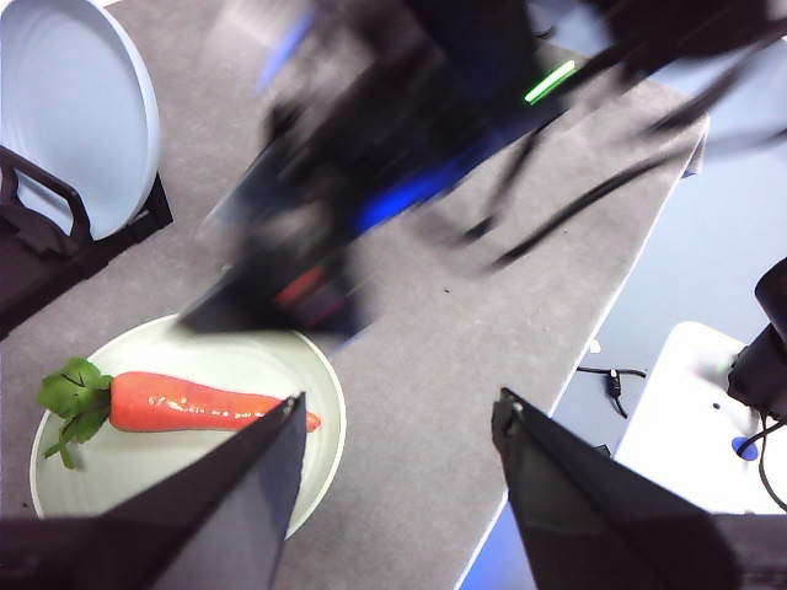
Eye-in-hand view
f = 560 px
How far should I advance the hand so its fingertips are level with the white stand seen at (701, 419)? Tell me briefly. Around 10.4 inches forward.
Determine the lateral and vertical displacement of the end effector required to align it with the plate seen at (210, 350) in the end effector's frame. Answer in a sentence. Shift 5.9 inches left and 4.8 inches down.
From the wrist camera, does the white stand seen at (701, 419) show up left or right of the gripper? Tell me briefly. Hmm, right.
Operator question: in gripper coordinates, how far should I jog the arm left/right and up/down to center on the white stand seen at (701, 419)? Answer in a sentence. Move 9.0 inches right and 6.6 inches down.
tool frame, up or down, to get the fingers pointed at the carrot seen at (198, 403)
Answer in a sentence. Move down.
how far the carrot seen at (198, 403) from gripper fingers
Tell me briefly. 12.2 inches from the fingertips.
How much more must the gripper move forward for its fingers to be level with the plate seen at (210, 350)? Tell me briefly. Around 11.3 inches to go.
